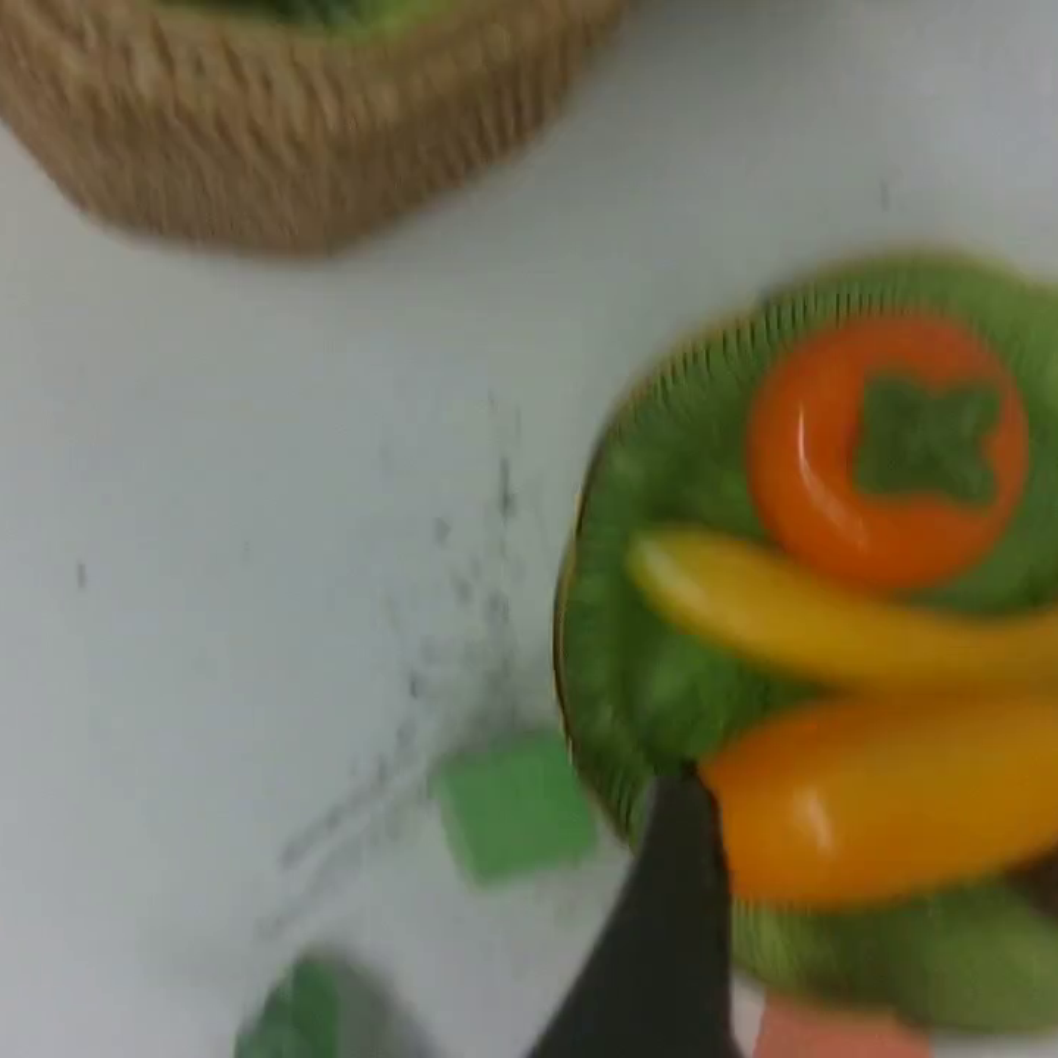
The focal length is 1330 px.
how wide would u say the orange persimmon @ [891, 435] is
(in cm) 8.4 cm.
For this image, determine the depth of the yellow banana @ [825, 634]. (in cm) 39.5 cm.
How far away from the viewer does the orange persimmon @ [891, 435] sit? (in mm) 390 mm.
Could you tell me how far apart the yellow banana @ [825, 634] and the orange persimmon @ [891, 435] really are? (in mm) 61 mm.
